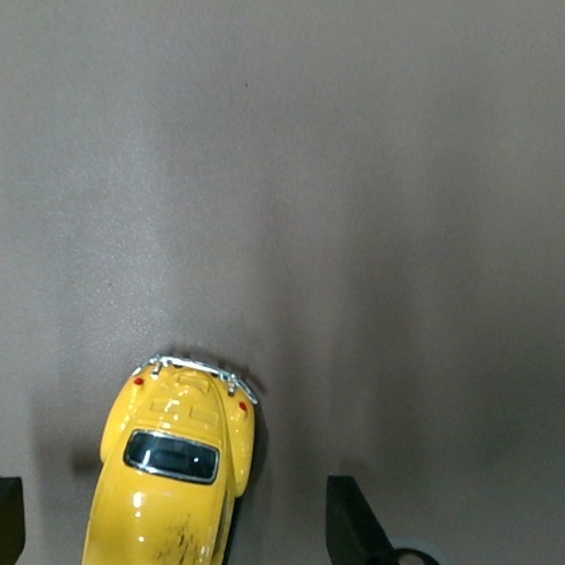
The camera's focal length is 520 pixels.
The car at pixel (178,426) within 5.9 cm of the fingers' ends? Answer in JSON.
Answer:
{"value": true}
